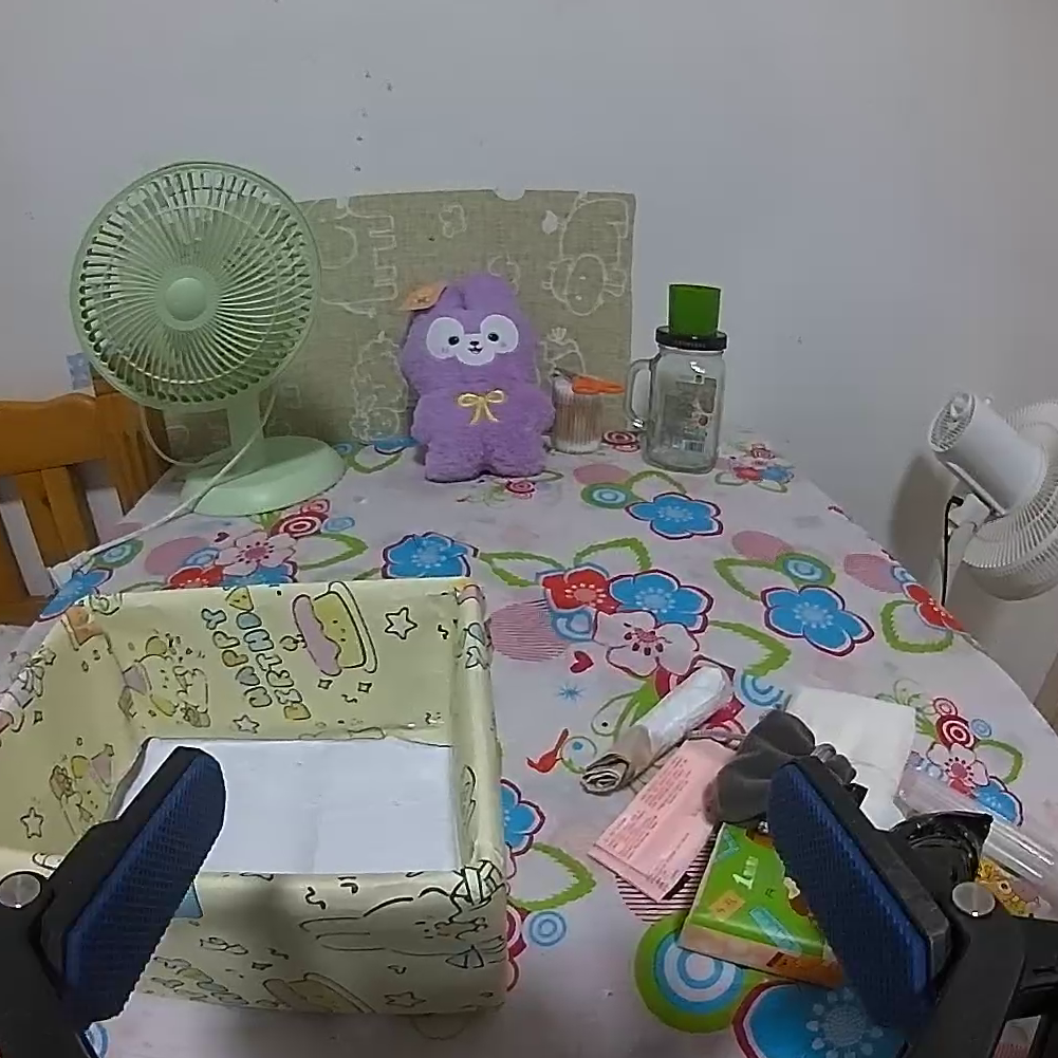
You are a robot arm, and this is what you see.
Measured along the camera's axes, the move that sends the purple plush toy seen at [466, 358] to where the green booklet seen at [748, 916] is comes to 0.12 m to the right, 0.34 m down and 0.41 m back.
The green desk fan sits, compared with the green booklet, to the left in the photo.
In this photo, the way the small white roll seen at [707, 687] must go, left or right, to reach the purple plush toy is left.
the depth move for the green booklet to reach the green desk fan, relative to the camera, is farther
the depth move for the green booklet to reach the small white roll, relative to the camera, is farther
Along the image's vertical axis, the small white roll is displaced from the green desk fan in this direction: down.
